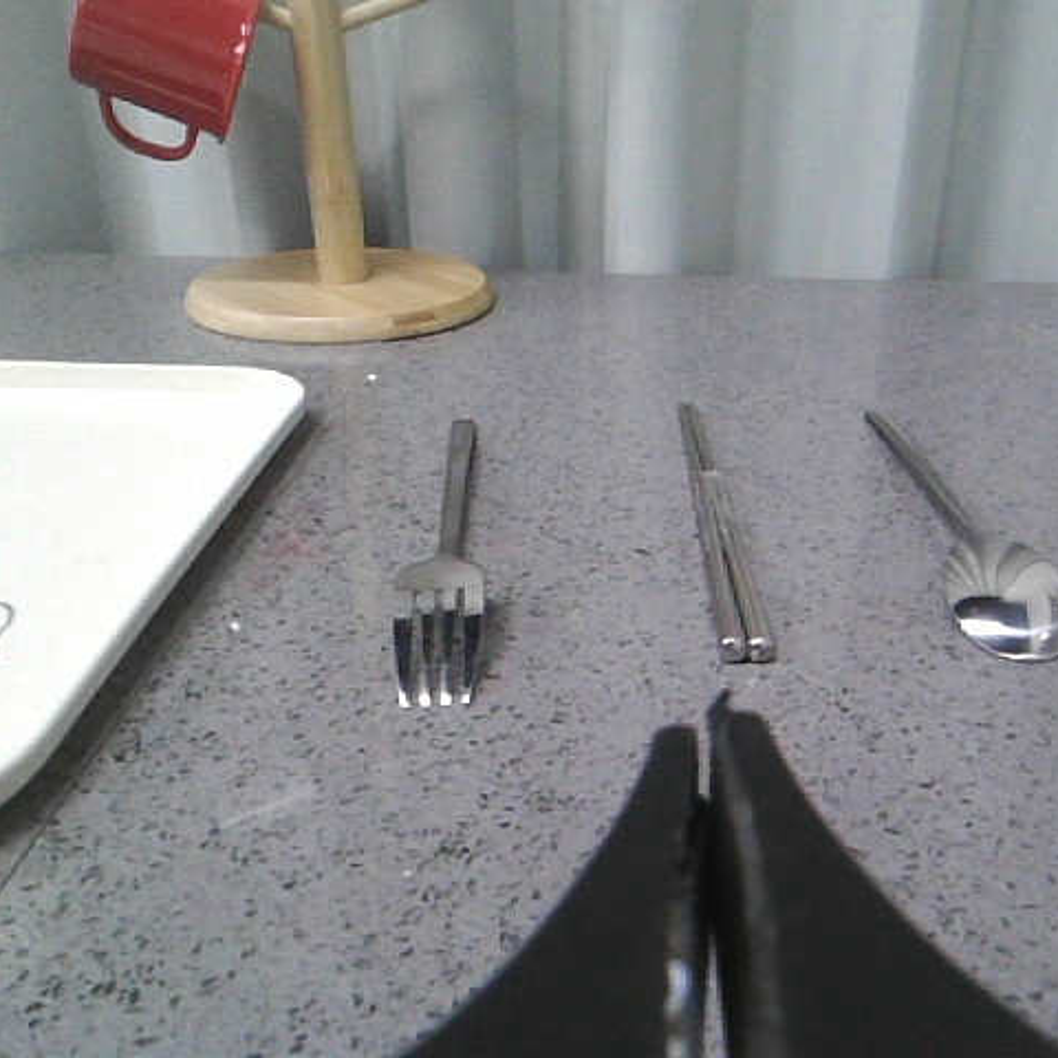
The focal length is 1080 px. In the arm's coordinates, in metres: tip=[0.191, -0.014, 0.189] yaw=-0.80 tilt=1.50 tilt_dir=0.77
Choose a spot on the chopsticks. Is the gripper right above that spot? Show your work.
Chopsticks: at (724, 536)
Going straight down, the gripper lands: below the image
Error right in the image ≈ 0.007 m
Error up in the image ≈ 0.221 m
Image right, in the arm's axes = (cos(yaw), sin(yaw)) = (cos(-0.80), sin(-0.80)) = (0.697, -0.717)
Image up, in the arm's axes = (-sin(yaw), cos(yaw)) = (0.717, 0.697)
Move = error right * image right + error up * image up = 0.007 * (0.697, -0.717) + 0.221 * (0.717, 0.697) = (0.163, 0.149) m
Goal = tip + move = (0.191, -0.014) + (0.163, 0.149) = (0.354, 0.135) m
Length of the move = sqrt(0.163^2 + 0.149^2) = 0.221 m
Lined up (within 0.02 m)? 0.221 >= 0.02, so no
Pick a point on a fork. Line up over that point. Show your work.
Fork: at (448, 571)
Going straight down, the gripper lands: below the image
Error right in the image ≈ -0.072 m
Error up in the image ≈ 0.177 m
Image right, in the arm's axes = (cos(yaw), sin(yaw)) = (cos(-0.80), sin(-0.80)) = (0.697, -0.717)
Image up, in the arm's axes = (-sin(yaw), cos(yaw)) = (0.717, 0.697)
Move = error right * image right + error up * image up = -0.072 * (0.697, -0.717) + 0.177 * (0.717, 0.697) = (0.077, 0.175) m
Goal = tip + move = (0.191, -0.014) + (0.077, 0.175) = (0.268, 0.161) m
Length of the move = sqrt(0.077^2 + 0.175^2) = 0.191 m
Lined up already (within 0.02 m)? 0.191 >= 0.02, so no
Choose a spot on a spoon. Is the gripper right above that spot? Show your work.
Spoon: at (979, 549)
Going straight down, the gripper lands: below the image
Error right in the image ≈ 0.086 m
Error up in the image ≈ 0.209 m
Image right, in the arm's axes = (cos(yaw), sin(yaw)) = (cos(-0.80), sin(-0.80)) = (0.697, -0.717)
Image up, in the arm's axes = (-sin(yaw), cos(yaw)) = (0.717, 0.697)
Move = error right * image right + error up * image up = 0.086 * (0.697, -0.717) + 0.209 * (0.717, 0.697) = (0.210, 0.084) m
Goal = tip + move = (0.191, -0.014) + (0.210, 0.084) = (0.401, 0.070) m
Length of the move = sqrt(0.210^2 + 0.084^2) = 0.226 m
Lined up (within 0.02 m)? 0.226 >= 0.02, so no
